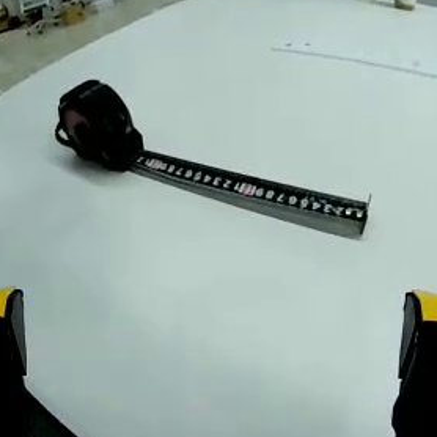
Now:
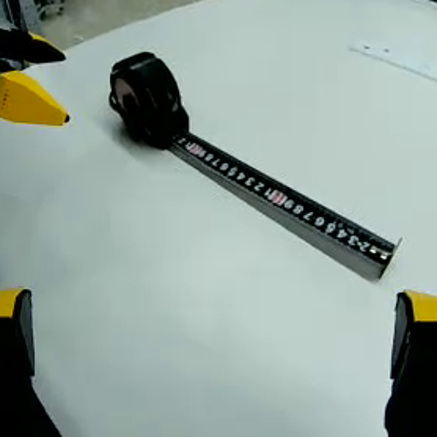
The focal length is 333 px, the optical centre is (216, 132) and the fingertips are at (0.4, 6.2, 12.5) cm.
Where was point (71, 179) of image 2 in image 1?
[37, 216]
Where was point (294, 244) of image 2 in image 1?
[273, 225]
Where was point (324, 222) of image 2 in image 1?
[297, 199]
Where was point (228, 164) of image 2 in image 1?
[192, 170]
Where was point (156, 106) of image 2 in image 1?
[110, 128]
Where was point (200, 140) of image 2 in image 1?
[158, 155]
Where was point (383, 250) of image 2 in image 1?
[358, 209]
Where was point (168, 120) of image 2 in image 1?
[124, 141]
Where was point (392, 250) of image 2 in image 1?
[365, 207]
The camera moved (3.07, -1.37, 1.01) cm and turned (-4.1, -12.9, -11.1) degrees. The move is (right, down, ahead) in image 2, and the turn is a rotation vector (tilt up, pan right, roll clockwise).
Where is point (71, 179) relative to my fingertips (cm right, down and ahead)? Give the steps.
Same point in image 1: (37, 216)
Lens distortion: too large to triangulate
Depth ≈ 30.9 cm
Right of the camera ≈ -14.4 cm
Down from the camera ≈ 4.7 cm
Offset = (right, down, depth) − fingertips = (-14.4, 4.7, 30.9) − (0.4, 6.2, 12.5) = (-14.8, -1.5, 18.4) cm
Between the fingers? no
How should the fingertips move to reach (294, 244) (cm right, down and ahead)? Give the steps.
Same point in image 1: (273, 225)
Lens distortion: too large to triangulate
Depth ≈ 23.3 cm
Right of the camera ≈ 5.8 cm
Down from the camera ≈ 8.3 cm
Offset = (right, down, depth) − fingertips = (5.8, 8.3, 23.3) − (0.4, 6.2, 12.5) = (5.4, 2.1, 10.8) cm
Between the fingers? no
